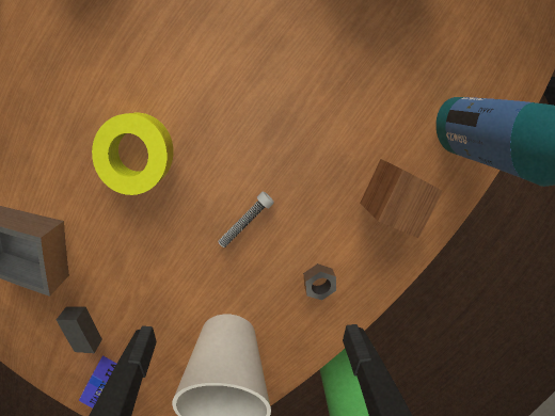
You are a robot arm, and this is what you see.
1. Distance of the block near (399, 198) from the lens?
20.1 cm.
2. Q: distance between the block near (399, 198) and the tray near (18, 252)?
35.0 cm.
3. I need to know: is the bottle near (528, 141) nearer the camera than the spot at pixel (492, 324) is? Reply YES or NO.
YES.
4. How far apart, point to point, are the spot at pixel (492, 324) and the bolt near (247, 219)?
197.3 cm.
5. What's the depth to the nut near (322, 288)?
25.9 cm.
6. How far is the spot at pixel (26, 370) from where the picture was taken?
29.3 cm.
7. Estimate the true distance between the nut near (322, 288) and the cup near (224, 365).
10.7 cm.
